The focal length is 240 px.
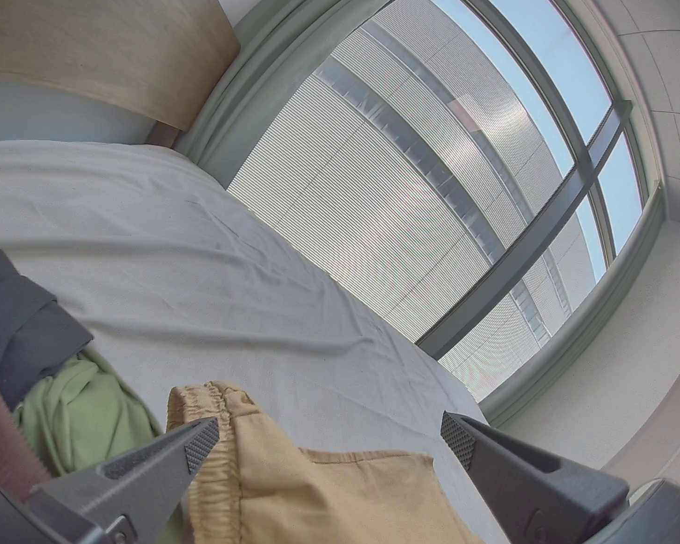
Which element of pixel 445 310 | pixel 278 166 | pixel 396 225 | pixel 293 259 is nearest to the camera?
pixel 293 259

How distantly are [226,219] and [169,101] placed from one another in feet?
1.471

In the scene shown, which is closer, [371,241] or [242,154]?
[242,154]

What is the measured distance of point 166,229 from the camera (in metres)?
0.356

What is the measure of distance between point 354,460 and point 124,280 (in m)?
0.359

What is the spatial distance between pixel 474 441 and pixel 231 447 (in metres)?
0.123

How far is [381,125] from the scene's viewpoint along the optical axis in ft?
3.196

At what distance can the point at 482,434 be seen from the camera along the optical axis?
64 mm

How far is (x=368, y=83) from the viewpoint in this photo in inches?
35.78

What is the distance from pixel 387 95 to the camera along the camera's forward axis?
93.6cm

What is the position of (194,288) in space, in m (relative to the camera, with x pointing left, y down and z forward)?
(0.202, 0.020, 0.300)

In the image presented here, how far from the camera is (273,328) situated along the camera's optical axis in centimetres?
37.0

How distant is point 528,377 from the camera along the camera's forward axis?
4.407ft

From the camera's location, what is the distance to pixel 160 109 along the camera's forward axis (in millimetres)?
541

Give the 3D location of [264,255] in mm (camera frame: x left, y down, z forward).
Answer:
(195, -44, 606)

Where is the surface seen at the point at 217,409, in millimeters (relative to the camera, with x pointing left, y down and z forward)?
(75, 84, 122)

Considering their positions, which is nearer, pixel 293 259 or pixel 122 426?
pixel 122 426

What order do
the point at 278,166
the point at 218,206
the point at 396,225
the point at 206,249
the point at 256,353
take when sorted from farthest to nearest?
1. the point at 396,225
2. the point at 278,166
3. the point at 218,206
4. the point at 206,249
5. the point at 256,353

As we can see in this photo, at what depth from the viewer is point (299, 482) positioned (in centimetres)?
10.3

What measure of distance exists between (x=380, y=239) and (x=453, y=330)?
0.675 metres

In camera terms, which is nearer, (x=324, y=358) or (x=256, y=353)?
(x=256, y=353)

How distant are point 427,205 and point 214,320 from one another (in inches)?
42.80

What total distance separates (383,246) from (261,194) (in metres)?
0.602
